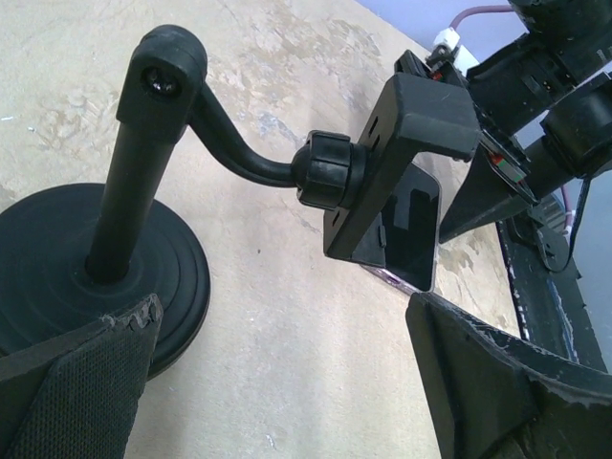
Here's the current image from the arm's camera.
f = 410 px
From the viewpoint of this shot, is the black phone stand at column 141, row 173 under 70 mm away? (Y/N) N.
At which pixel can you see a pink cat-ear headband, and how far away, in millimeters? I can't answer that: there isn't a pink cat-ear headband in the photo.
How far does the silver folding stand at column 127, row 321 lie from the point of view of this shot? There isn't a silver folding stand in this view.
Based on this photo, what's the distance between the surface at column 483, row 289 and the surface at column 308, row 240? ~191 mm.
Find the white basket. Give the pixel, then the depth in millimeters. I can't see the white basket here.
